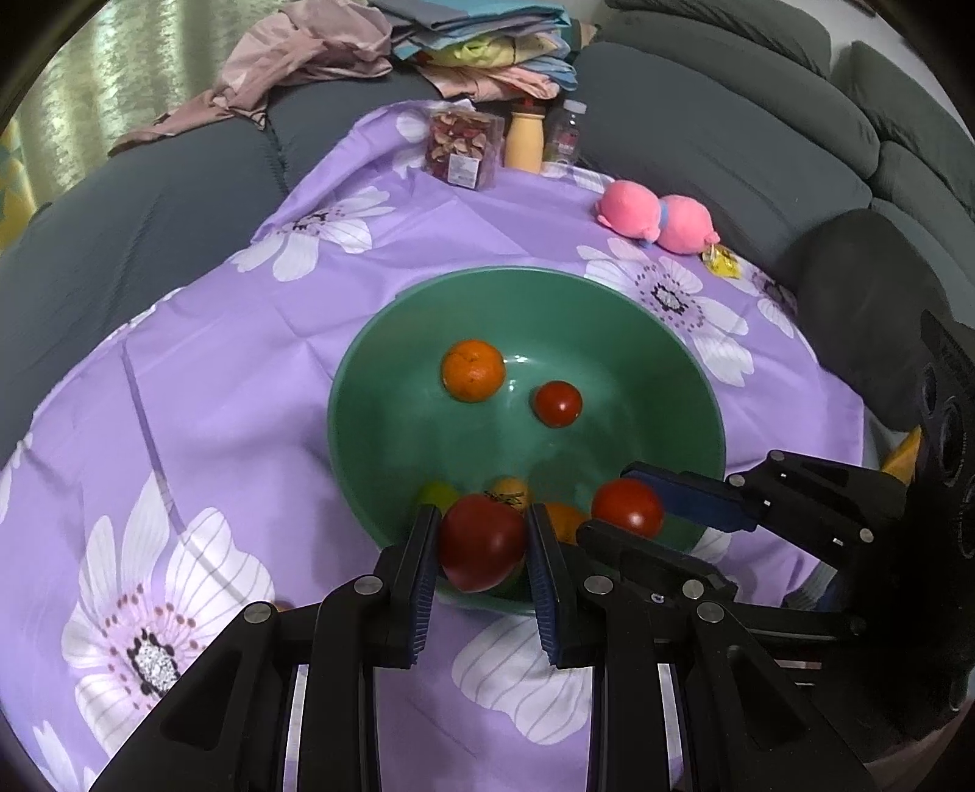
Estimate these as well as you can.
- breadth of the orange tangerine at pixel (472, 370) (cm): 4.2
